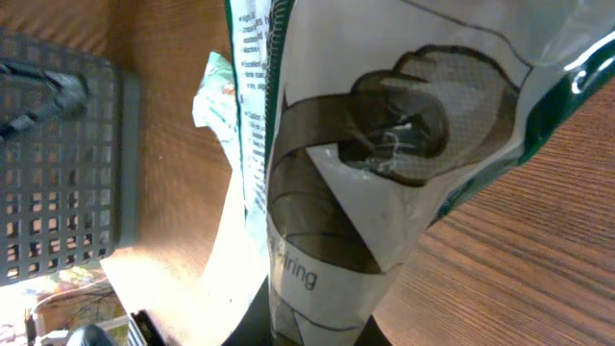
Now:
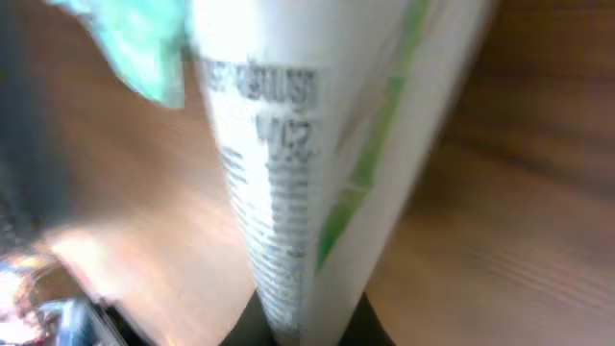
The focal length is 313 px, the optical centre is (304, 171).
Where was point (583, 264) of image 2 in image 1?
[400, 269]
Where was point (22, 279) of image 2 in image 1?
[40, 302]
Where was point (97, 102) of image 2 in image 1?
[196, 168]
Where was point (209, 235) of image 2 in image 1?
[250, 257]
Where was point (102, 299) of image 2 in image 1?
[140, 312]
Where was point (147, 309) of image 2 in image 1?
[183, 317]
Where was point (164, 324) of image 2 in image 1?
[195, 327]
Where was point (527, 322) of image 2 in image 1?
[385, 296]
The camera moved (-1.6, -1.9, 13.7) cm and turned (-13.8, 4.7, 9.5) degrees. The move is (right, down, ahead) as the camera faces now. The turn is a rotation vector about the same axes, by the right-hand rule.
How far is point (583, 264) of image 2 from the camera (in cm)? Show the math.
Match in image 1: (400, 269)
Lens distortion: small
Corrected for the turn = (400, 269) rotated by (13.8, -4.7, -9.5) degrees = (377, 176)
Shift in x = 377 - 583 = -206 px
Pixels from centre = 377 - 304 = 73 px
Depth = (focal length × move right - pixels from centre × move ahead) / shift = (313 × (-1.6) - 73 × 13.7) / (-206) = (-500.8 - 1000.1) / (-206) = -1500.9 / (-206) = 7.3 cm
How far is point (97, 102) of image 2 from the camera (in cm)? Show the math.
Match in image 1: (196, 168)
Lens distortion: small
Corrected for the turn = (196, 168) rotated by (13.8, -4.7, -9.5) degrees = (158, 111)
Shift in x = 158 - 97 = 61 px
Pixels from centre = 158 - 304 = -146 px
Depth = (focal length × move right - pixels from centre × move ahead) / shift = (313 × (-1.6) - (-146) × 13.7) / 61 = (-500.8 - (-2000.2)) / 61 = 1499.4 / 61 = 24.6 cm
